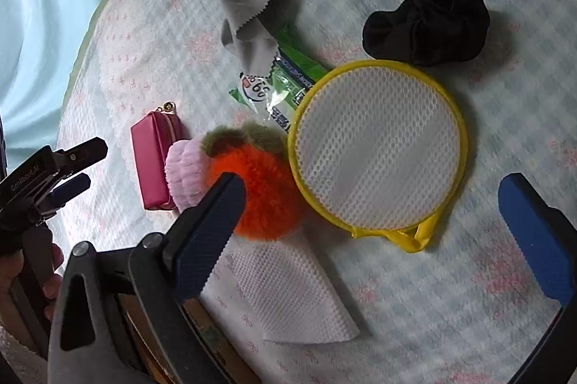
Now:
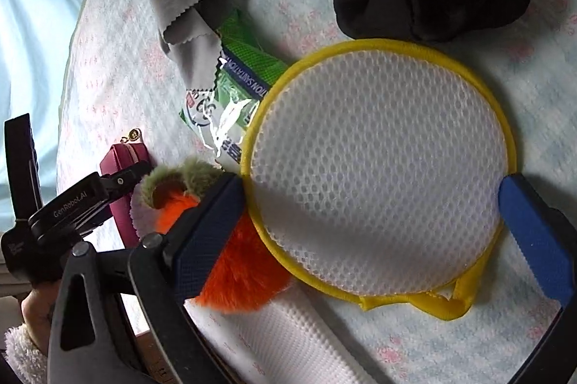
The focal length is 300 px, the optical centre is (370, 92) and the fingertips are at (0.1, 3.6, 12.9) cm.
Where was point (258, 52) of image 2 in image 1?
[303, 56]
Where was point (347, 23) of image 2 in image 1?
[370, 47]
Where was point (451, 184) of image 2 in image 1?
[420, 156]
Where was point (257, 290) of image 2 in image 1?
[283, 217]
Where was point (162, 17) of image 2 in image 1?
[234, 19]
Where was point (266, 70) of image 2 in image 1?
[310, 69]
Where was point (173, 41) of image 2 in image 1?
[240, 38]
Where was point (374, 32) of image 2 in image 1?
[387, 56]
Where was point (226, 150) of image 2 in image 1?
[274, 118]
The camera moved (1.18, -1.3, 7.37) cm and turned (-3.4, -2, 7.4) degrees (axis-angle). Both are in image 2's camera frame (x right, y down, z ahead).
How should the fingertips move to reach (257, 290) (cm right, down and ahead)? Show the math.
Same point in image 1: (283, 217)
Lens distortion: too large to triangulate
Depth by eye ~ 11.0 cm
Right of the camera ~ -5.3 cm
Down from the camera ~ 9.2 cm
Offset = (right, down, depth) - fingertips = (-5.3, 9.2, 11.0) - (0.1, 3.6, 12.9) = (-5.4, 5.6, -1.9) cm
Between the fingers? no
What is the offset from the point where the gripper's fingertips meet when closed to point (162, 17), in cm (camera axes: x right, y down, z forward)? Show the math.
Same point in image 1: (234, 19)
Lens distortion: too large to triangulate
Depth by eye ~ 13.5 cm
Right of the camera ~ -11.7 cm
Down from the camera ~ -4.3 cm
Offset = (right, down, depth) - fingertips = (-11.7, -4.3, 13.5) - (0.1, 3.6, 12.9) = (-11.8, -7.9, 0.6) cm
Between the fingers? no
